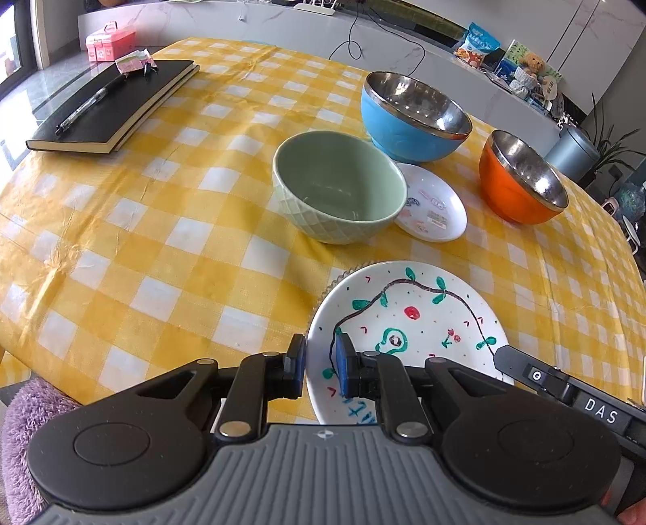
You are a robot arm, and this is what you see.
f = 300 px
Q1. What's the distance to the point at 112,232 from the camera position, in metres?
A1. about 0.195 m

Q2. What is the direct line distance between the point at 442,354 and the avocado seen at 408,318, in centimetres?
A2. about 3.4 cm

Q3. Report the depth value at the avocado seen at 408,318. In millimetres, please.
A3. about 185 mm

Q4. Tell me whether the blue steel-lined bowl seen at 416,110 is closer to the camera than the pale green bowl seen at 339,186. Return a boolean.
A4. false

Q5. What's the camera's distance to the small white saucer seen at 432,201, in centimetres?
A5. about 29.4 cm

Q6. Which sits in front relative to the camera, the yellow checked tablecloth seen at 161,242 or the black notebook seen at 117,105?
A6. the yellow checked tablecloth

